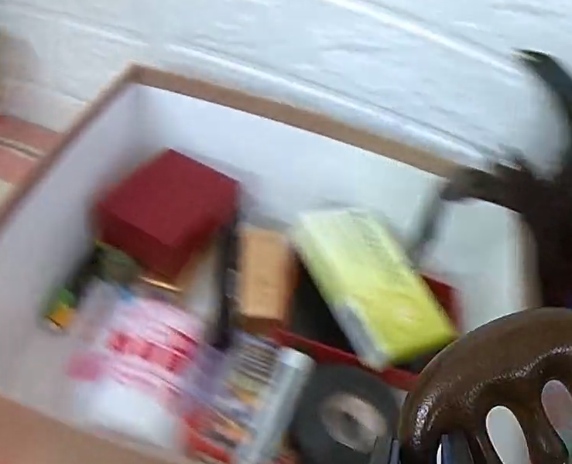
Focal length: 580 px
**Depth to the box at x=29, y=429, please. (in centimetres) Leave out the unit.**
23.7

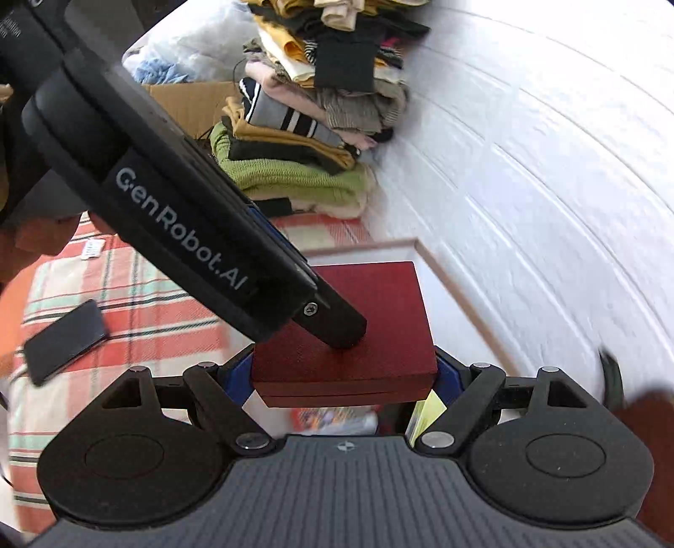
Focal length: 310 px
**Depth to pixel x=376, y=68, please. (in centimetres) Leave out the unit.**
38.8

